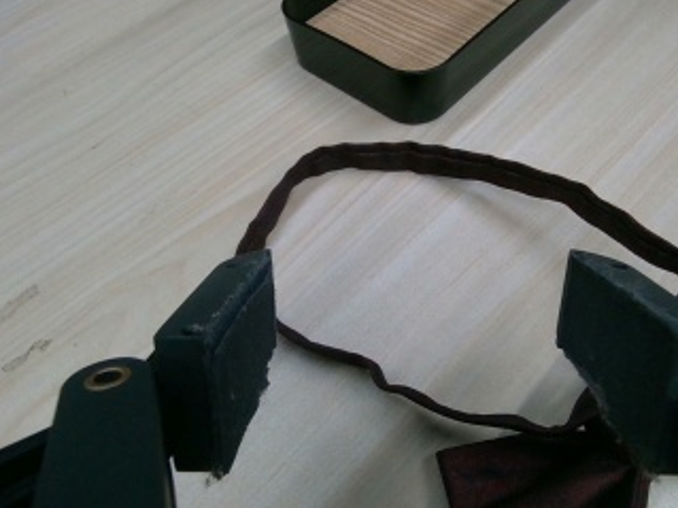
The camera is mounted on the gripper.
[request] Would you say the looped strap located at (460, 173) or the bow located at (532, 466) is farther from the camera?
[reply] the looped strap
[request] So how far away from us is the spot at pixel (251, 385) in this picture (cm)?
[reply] about 8.8 centimeters
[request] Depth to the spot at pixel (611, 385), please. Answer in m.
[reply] about 0.080 meters
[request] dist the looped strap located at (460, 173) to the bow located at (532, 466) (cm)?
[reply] about 11.8 centimeters
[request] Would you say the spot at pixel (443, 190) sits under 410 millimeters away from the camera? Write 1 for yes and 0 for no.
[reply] 1
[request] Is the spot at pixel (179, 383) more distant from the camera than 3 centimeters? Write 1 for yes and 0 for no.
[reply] 1
